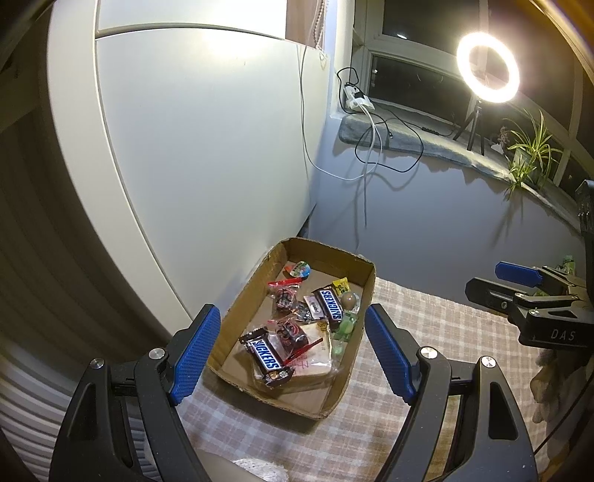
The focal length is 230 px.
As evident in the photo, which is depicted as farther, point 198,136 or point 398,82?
point 398,82

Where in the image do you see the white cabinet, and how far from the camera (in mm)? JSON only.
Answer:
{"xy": [204, 148], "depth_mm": 212}

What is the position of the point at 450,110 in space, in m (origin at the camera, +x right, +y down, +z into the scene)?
(0.973, -0.843, 0.965)

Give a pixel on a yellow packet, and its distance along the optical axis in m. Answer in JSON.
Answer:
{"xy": [342, 286], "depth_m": 0.373}

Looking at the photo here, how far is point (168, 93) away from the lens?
13.7 cm

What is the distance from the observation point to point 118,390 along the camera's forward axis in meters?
0.05

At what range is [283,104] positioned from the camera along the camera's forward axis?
338 millimetres

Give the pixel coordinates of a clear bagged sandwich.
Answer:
(316, 350)

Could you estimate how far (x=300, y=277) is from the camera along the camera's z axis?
1.240ft

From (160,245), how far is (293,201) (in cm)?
40.7

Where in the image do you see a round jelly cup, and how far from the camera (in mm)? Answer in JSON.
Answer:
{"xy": [301, 268], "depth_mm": 388}

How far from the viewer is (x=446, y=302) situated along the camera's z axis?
36.8cm

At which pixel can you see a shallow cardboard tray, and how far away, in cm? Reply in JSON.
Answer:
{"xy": [238, 308], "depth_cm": 30.0}

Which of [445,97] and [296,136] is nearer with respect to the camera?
[296,136]

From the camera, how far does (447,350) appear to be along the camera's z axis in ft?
0.97

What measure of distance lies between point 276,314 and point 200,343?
26.1 cm

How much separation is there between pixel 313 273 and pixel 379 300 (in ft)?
0.42

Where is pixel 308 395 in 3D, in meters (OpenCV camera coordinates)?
(0.022, 0.191, 0.256)

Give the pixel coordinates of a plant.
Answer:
(531,156)

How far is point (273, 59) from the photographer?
0.25 m

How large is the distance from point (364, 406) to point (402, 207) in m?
0.64

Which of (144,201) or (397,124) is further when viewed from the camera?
(397,124)

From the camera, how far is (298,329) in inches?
10.18
